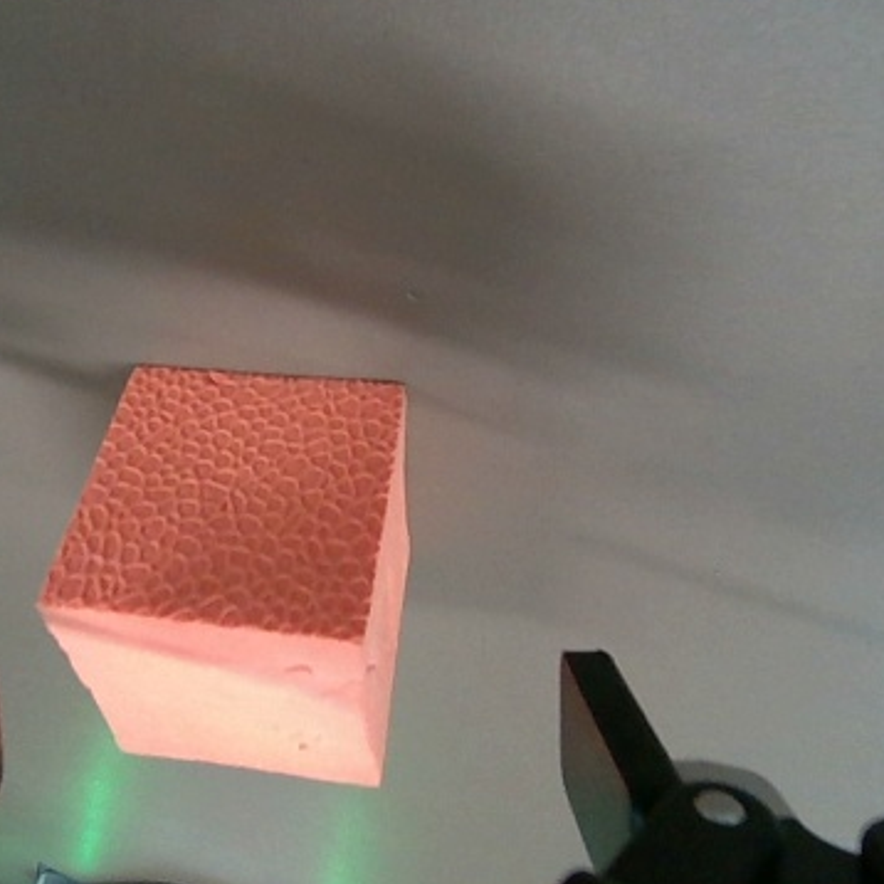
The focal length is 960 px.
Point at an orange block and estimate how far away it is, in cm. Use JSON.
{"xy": [225, 579], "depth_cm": 16.5}
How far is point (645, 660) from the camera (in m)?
0.247
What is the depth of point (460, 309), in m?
0.177
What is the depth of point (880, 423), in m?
0.175
